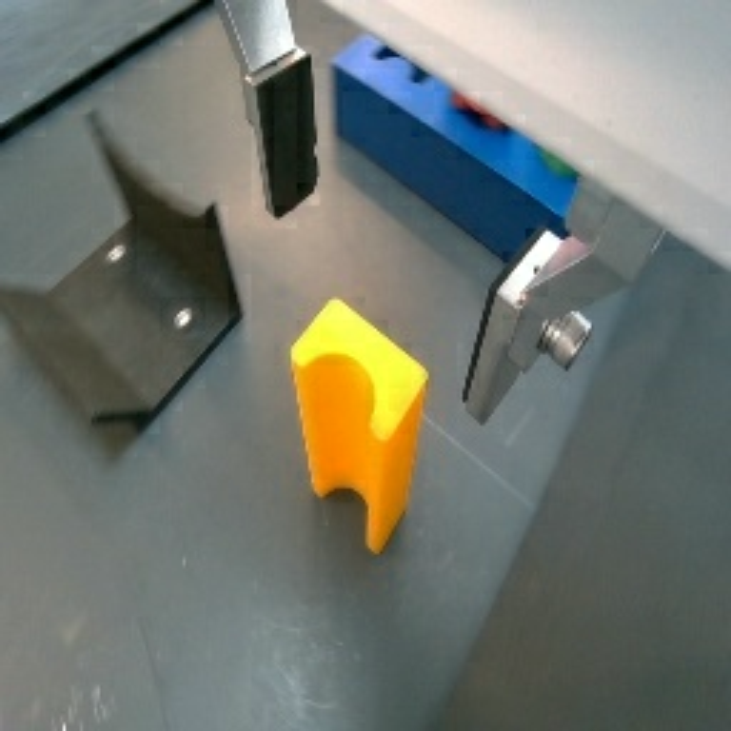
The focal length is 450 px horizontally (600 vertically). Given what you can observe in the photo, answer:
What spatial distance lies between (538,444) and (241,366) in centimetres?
19.0

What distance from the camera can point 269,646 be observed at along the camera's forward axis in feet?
0.723

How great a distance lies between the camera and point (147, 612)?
0.228m

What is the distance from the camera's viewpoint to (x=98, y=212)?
359 mm

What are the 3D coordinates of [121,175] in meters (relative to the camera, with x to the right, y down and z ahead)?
(-0.163, -0.098, 0.305)

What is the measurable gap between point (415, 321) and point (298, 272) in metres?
0.090

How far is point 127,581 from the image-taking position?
0.770 ft

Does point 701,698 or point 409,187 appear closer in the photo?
point 701,698

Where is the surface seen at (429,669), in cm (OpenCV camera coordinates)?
(3.5, 11.1, 21.5)

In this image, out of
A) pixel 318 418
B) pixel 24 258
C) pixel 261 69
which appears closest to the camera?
pixel 261 69

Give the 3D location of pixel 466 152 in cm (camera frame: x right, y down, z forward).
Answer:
(7.6, -11.1, 30.9)

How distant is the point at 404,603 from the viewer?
9.00 inches

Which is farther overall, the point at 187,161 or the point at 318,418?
the point at 187,161

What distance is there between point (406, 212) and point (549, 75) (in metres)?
0.291

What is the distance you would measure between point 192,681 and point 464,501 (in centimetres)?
15.6

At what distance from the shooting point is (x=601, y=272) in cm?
8.9

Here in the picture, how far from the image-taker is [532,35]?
7.0 centimetres

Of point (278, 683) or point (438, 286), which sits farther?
point (438, 286)

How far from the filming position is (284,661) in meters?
0.218

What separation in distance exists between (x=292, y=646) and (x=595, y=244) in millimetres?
197

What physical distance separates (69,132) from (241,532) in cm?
34.5

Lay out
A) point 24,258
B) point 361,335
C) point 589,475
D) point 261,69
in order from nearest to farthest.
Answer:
point 261,69 < point 361,335 < point 589,475 < point 24,258

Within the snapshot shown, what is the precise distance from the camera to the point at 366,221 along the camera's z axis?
35.1cm
